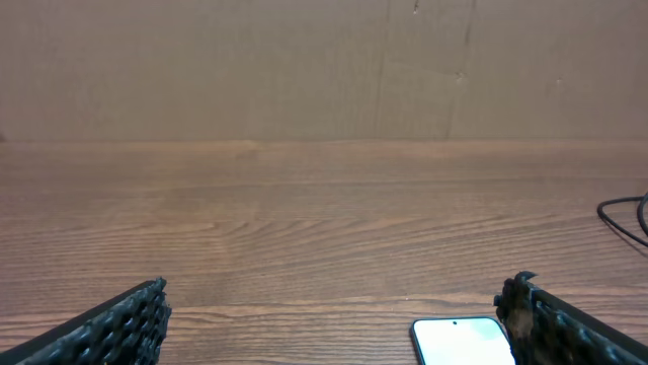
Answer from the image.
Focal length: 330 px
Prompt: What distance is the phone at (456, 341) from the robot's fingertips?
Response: roughly 0.217 m

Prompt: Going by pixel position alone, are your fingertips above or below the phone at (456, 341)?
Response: above

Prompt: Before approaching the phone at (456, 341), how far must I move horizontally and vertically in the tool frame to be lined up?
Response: 0.105 m right, then 0.156 m down

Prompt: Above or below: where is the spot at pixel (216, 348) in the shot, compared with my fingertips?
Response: below

